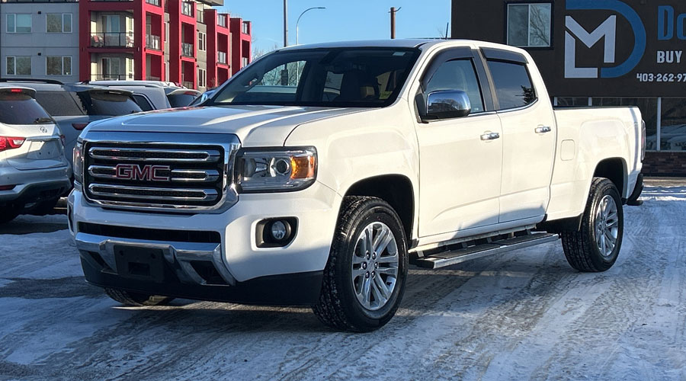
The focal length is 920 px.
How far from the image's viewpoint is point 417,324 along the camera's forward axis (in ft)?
19.6

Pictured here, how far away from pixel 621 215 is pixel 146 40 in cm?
5875

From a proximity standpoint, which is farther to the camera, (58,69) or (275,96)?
(58,69)

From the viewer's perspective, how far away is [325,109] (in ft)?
20.1

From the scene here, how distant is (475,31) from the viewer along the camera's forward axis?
26.6 meters

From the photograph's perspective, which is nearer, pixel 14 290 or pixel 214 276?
pixel 214 276

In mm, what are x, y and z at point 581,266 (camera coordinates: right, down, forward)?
(2103, 667, 8125)

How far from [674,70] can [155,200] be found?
2319 cm

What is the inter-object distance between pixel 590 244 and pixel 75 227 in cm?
442

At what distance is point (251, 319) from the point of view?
20.2 feet

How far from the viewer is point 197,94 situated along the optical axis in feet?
53.0

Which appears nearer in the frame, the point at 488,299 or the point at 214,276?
the point at 214,276

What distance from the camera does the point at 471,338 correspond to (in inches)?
220

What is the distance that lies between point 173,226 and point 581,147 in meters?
4.13

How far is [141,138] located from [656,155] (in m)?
23.6

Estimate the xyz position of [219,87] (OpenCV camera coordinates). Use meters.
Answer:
(-0.97, -0.81, 7.27)

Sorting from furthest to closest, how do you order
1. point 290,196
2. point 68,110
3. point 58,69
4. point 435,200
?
point 58,69 > point 68,110 > point 435,200 > point 290,196

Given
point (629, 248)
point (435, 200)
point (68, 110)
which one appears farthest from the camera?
point (68, 110)

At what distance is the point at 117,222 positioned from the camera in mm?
5441

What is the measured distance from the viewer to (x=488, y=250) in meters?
6.79

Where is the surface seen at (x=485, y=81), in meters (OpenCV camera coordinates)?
(1.10, -0.84, 7.13)

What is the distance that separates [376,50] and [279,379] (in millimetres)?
2988

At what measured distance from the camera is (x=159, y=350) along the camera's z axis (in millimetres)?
5293
